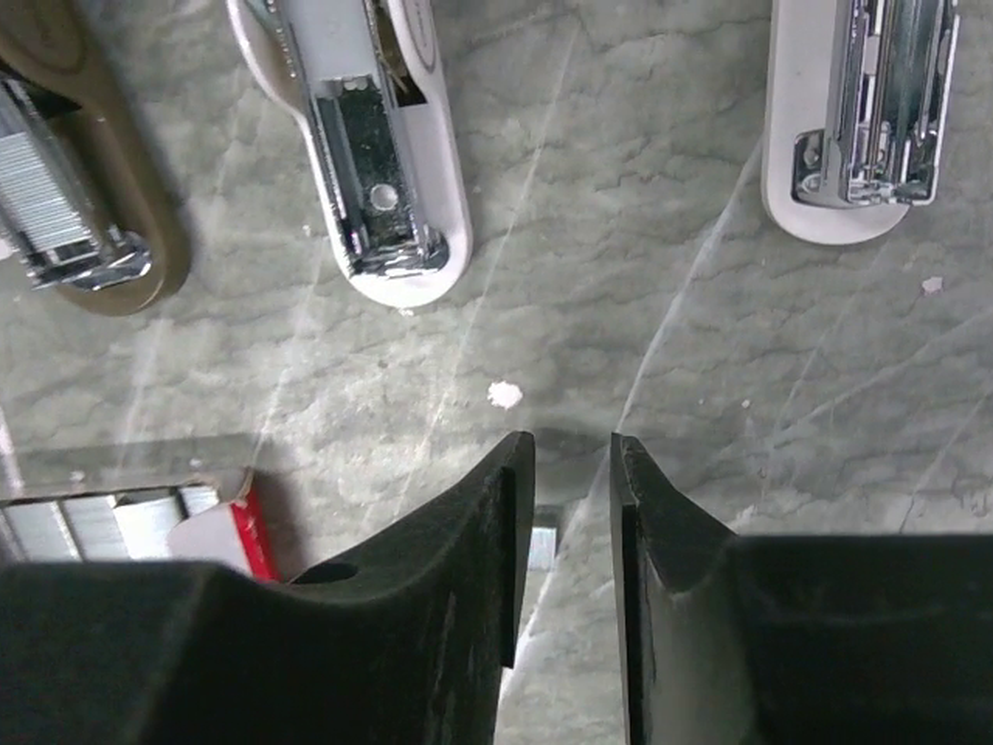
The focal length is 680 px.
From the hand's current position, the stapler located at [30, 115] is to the left.
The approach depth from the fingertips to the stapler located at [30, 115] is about 2.6 centimeters.
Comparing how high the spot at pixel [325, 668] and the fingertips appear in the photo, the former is lower.
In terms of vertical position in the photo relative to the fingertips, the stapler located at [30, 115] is further up.
